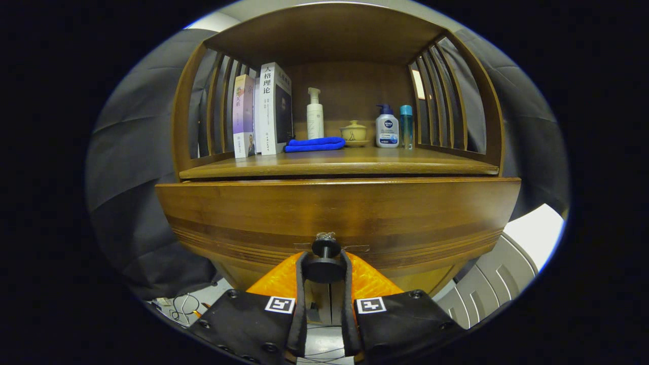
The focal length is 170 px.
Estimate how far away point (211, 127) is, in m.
0.278
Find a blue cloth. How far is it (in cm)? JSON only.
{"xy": [325, 143], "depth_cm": 35.9}
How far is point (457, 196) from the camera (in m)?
0.127
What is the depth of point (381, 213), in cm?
13.9
